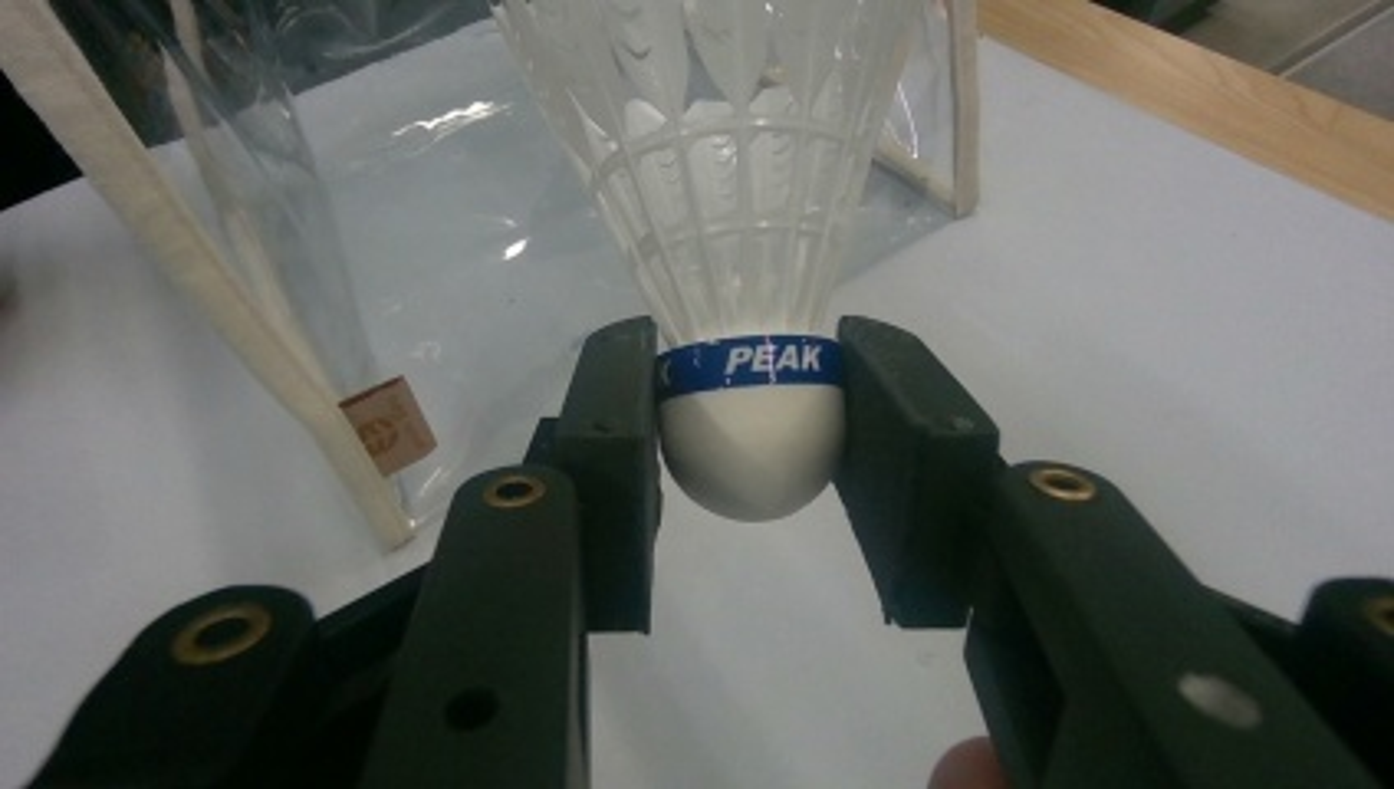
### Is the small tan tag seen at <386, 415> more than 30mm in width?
no

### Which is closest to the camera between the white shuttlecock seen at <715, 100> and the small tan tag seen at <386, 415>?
Of the white shuttlecock seen at <715, 100> and the small tan tag seen at <386, 415>, the shallower in depth is the white shuttlecock.

